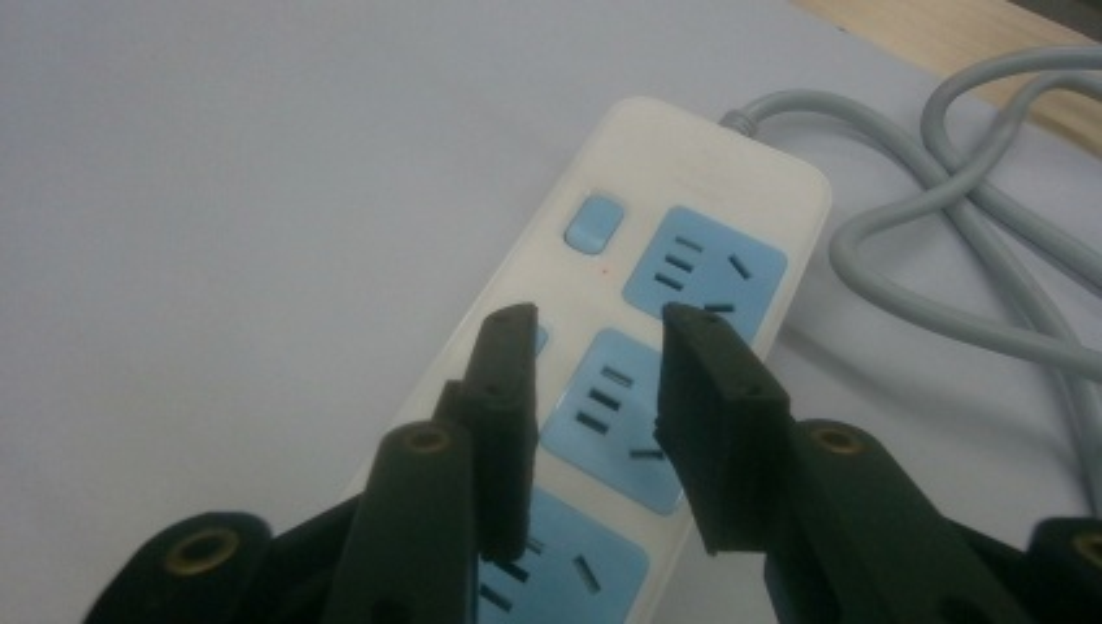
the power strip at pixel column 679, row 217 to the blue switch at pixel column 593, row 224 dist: 2.4cm.
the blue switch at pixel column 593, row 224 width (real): 1.2cm.
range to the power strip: 15.5cm.
